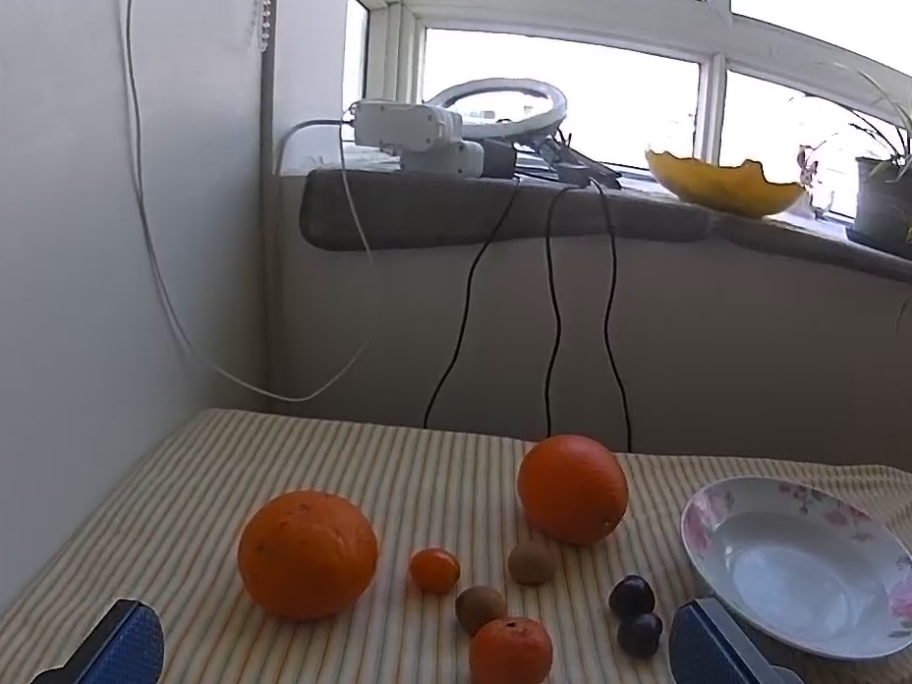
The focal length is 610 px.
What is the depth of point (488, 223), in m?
0.56
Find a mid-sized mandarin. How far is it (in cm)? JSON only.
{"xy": [510, 656], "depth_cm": 24.7}
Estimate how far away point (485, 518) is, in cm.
38.1
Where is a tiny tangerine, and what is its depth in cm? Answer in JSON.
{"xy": [435, 568], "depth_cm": 31.9}
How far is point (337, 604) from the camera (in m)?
0.28
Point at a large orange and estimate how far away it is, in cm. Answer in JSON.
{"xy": [308, 555], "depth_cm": 27.7}
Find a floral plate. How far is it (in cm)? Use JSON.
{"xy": [803, 575], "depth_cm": 32.3}
